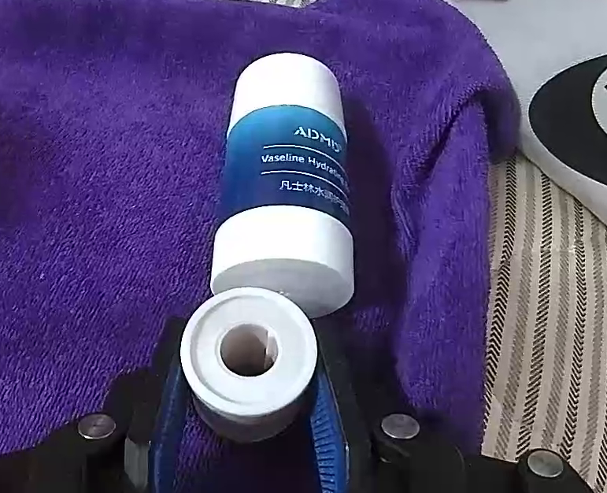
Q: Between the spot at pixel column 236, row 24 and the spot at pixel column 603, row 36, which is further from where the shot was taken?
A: the spot at pixel column 236, row 24
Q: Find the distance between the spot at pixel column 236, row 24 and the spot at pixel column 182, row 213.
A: 74 mm
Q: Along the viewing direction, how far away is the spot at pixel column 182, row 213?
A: 148 mm
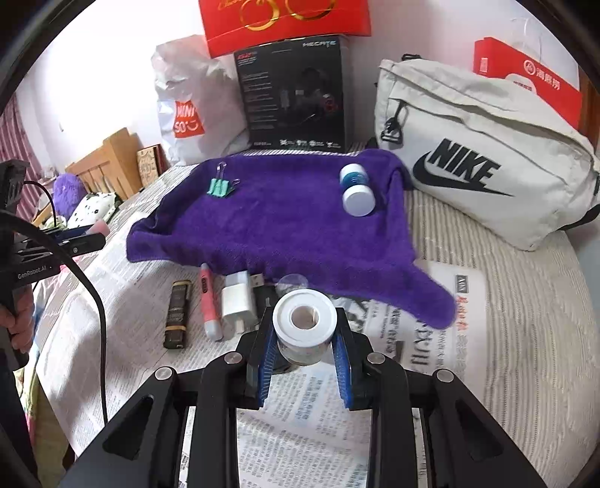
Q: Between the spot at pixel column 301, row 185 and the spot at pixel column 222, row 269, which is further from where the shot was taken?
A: the spot at pixel column 301, row 185
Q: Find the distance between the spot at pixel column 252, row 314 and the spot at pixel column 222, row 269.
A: 72 mm
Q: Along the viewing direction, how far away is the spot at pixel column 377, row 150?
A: 309 mm
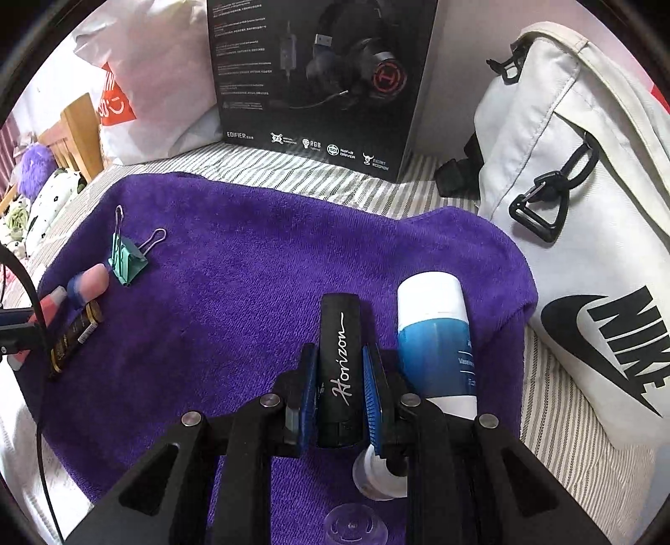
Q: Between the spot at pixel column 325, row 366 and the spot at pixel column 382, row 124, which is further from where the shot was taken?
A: the spot at pixel column 382, row 124
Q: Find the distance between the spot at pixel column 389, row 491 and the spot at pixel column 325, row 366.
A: 64 mm
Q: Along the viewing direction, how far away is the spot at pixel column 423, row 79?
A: 139 mm
